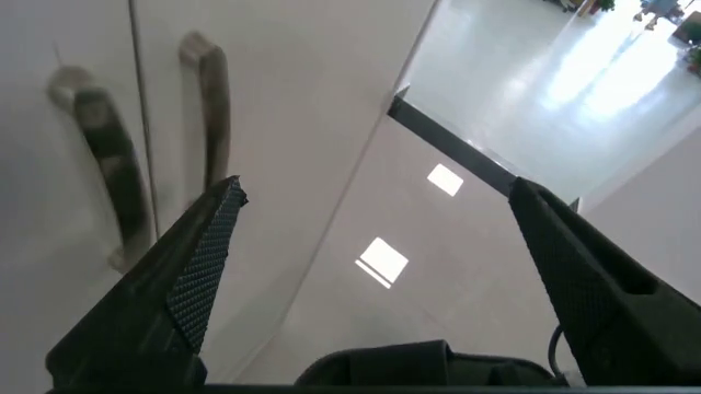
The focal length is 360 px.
- the point at (631, 180)/the point at (35, 319) farther from lens: the point at (631, 180)
- farther item, the point at (87, 15) vs the point at (99, 271): the point at (99, 271)
- the point at (99, 271) to the point at (87, 15) straight line: 13.1 cm
